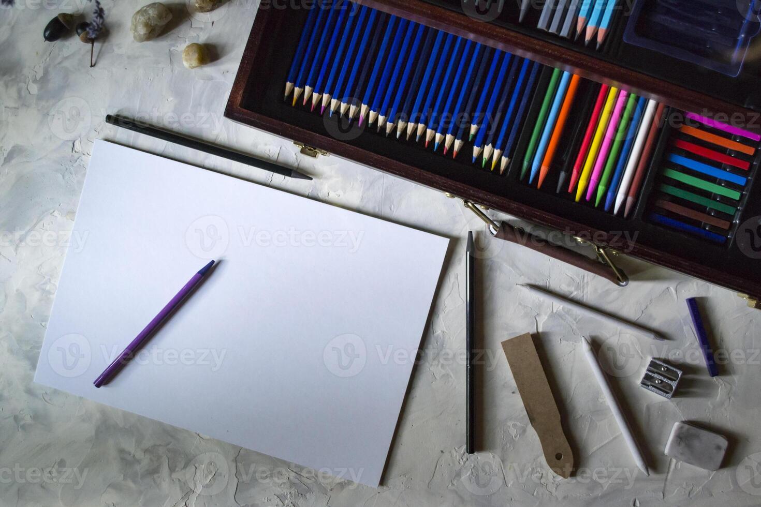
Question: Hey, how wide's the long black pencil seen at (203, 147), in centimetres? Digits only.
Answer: 0.7

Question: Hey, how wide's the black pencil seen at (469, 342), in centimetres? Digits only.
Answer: 0.6

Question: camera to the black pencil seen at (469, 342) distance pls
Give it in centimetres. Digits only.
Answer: 57.3

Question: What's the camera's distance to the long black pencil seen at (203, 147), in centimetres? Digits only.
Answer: 58.2

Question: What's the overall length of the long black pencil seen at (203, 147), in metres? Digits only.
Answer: 0.174

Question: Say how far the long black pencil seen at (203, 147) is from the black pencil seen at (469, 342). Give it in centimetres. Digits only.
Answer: 26.7

